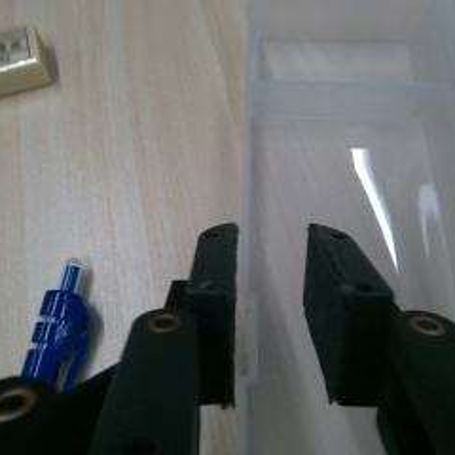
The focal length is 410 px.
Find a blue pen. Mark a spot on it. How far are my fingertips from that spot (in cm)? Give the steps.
Where the fingertips would meet: pixel (263, 251), depth ≈ 11.2 cm
Blue pen: pixel (65, 327), depth ≈ 11.9 cm
Forward = object depth − fingertip depth = 11.9 − 11.2 = 0.7 cm
Right of the fingertips ≈ -5.7 cm
Down from the fingertips ≈ 2.2 cm
Distance = √(forward² + right² + down²) = √(0.7² + (-5.7)² + 2.2²) = 6.1 cm
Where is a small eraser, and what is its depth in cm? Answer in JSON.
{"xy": [0, 59], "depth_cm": 15.6}
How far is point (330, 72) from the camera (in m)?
0.168
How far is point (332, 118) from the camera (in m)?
0.159
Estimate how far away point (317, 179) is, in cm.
14.8
